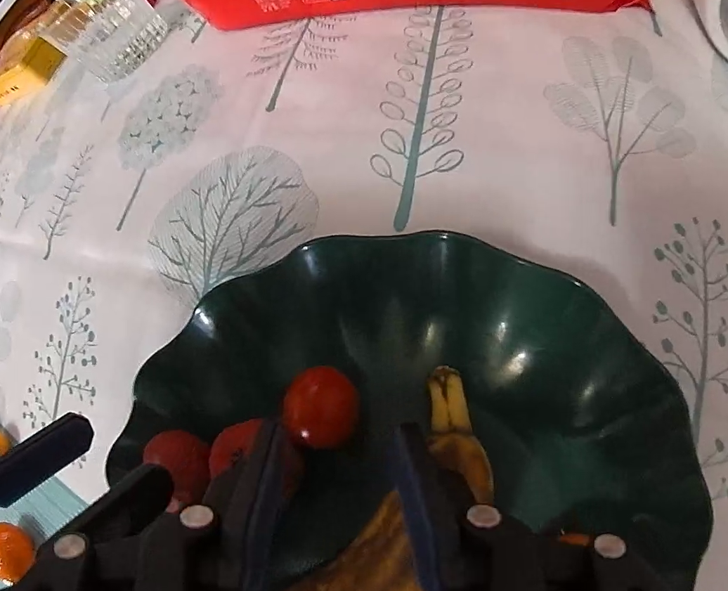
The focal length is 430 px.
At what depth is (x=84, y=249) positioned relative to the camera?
0.773ft

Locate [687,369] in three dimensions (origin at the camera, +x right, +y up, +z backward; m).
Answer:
(0.127, -0.026, -0.131)

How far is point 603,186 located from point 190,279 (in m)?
0.198

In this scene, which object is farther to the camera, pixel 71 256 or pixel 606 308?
pixel 71 256

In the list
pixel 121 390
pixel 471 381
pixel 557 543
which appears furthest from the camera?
pixel 121 390

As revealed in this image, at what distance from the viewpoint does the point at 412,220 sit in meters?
0.178

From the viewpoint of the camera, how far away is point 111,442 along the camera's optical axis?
0.192 m

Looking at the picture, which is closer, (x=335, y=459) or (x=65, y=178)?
(x=335, y=459)

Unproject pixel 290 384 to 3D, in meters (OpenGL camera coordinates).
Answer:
(-0.029, -0.035, -0.163)

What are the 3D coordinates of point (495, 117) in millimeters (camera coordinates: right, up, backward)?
(61, 83, -181)

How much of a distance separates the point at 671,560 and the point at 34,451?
233 mm

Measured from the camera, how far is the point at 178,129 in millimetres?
237

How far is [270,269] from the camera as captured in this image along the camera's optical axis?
161mm

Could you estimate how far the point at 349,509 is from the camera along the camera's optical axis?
5.75 inches

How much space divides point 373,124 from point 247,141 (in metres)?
0.070

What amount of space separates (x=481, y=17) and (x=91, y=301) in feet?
0.925

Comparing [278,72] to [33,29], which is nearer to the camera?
[278,72]

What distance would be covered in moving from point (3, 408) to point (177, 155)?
23.1cm

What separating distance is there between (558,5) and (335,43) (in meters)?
0.133

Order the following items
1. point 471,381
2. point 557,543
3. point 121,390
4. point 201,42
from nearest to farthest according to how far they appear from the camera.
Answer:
1. point 557,543
2. point 471,381
3. point 121,390
4. point 201,42

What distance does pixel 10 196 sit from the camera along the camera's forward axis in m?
0.297

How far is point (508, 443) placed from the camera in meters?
0.136

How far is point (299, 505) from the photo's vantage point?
0.151 metres
